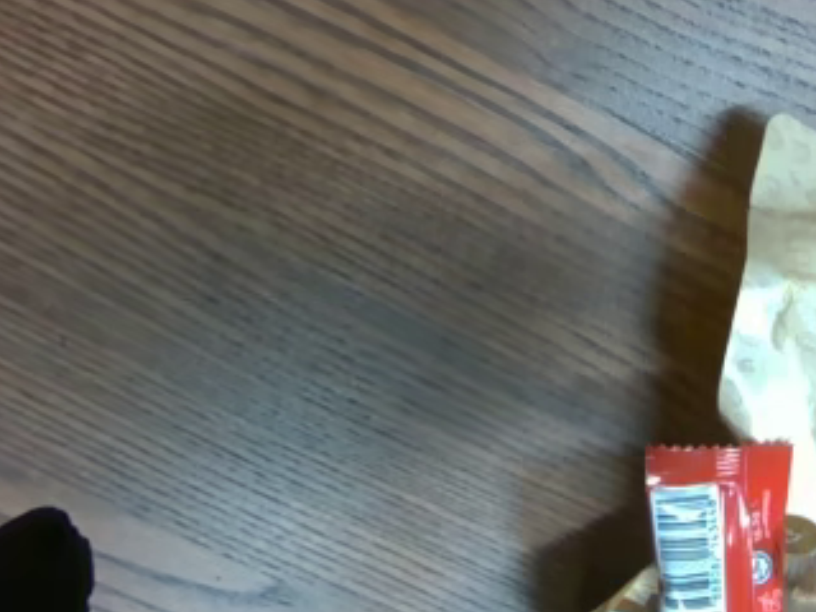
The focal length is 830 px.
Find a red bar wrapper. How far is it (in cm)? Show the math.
Pixel: (717, 488)
Endpoints: (661, 582), (781, 582)
Size in the image = 781 - 661 = 120 px
Physical size ≈ 2.8 cm
Depth = focal length · physical size / size in the image = 830 · 2.8 / 120 = 19.4 cm
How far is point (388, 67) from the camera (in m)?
0.209
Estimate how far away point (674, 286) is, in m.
0.224
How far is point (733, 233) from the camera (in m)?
0.222
